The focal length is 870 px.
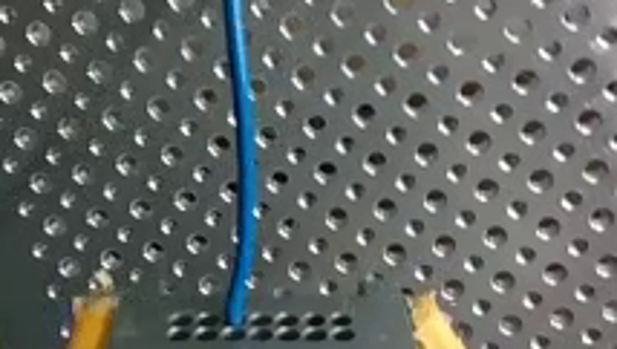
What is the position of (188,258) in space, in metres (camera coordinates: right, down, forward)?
(-0.051, 0.036, 0.367)

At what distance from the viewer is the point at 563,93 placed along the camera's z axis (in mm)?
335

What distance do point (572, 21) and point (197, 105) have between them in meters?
0.144

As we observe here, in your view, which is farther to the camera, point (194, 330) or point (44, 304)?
point (44, 304)

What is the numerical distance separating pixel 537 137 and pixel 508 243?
0.044 metres

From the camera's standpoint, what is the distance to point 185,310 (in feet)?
0.401

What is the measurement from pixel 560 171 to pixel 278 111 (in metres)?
0.112

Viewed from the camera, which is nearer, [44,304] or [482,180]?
[482,180]

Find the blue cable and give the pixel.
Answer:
[240,131]

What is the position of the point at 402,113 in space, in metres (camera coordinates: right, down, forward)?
(0.036, -0.023, 0.342)

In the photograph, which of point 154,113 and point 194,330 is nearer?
point 194,330

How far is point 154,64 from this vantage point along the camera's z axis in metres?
0.344

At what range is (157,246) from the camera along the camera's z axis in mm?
369

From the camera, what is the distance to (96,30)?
342 millimetres

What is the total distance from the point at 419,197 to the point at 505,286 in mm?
53

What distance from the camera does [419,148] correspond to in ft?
1.145

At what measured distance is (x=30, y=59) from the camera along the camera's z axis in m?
0.349

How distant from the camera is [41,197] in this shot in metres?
0.364
